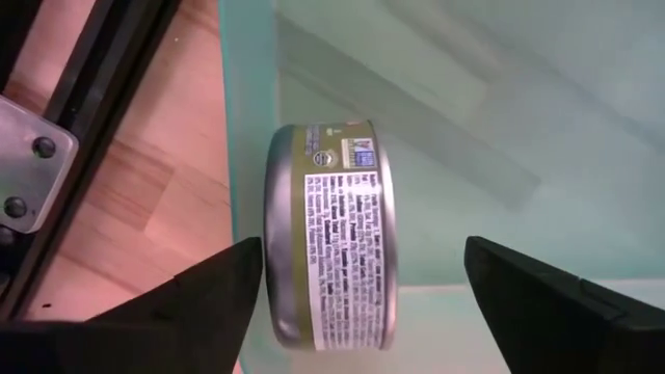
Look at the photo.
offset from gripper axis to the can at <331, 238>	left: 0.4 inches, then up: 0.5 inches
